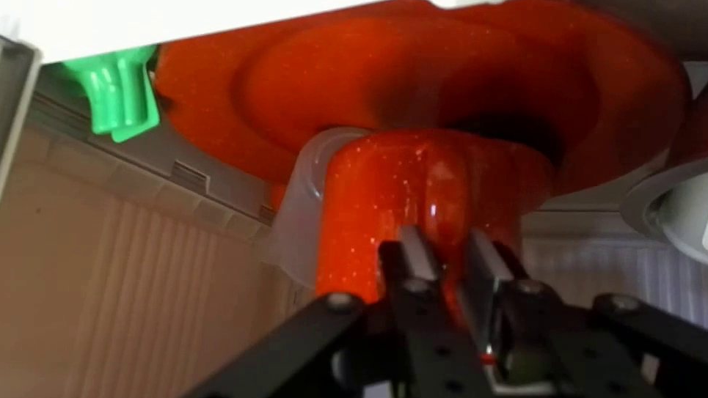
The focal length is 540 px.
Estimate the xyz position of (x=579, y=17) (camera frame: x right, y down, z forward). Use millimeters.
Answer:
(78, -63, 189)

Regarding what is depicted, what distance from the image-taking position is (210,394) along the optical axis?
0.091 meters

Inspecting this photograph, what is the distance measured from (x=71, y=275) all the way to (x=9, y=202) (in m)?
0.053

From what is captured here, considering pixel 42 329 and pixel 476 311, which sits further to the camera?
pixel 42 329

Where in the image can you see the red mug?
(353, 226)

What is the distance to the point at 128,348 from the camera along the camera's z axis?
0.327 metres

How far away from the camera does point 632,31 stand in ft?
0.628

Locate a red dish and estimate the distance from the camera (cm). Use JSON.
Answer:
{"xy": [340, 75], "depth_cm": 27.3}

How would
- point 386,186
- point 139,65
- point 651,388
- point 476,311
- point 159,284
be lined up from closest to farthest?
point 651,388 < point 476,311 < point 386,186 < point 139,65 < point 159,284

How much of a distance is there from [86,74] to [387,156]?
155 millimetres

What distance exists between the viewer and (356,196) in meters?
0.184

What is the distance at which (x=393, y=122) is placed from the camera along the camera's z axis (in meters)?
0.311

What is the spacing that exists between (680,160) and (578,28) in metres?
0.057

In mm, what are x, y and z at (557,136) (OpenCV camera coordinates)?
(107, -33, 286)

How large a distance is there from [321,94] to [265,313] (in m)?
0.230

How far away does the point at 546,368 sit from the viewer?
10.3cm

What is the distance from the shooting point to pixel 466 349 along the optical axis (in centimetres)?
9.8

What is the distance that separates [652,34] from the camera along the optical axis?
198mm

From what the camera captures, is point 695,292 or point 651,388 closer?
point 651,388
